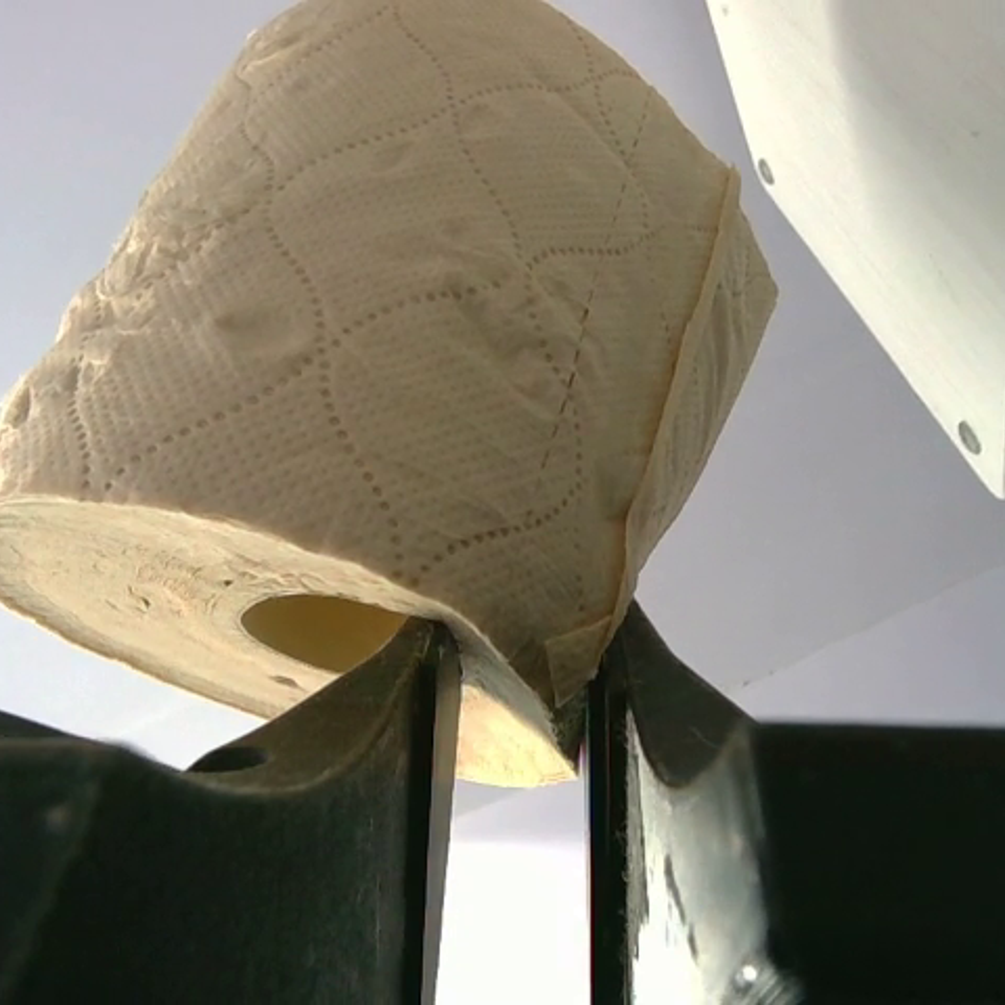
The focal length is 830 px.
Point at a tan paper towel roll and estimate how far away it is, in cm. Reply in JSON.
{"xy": [409, 350], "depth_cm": 9.6}
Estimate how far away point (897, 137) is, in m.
0.20
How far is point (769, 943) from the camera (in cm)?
4.2
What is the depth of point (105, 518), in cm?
9.5
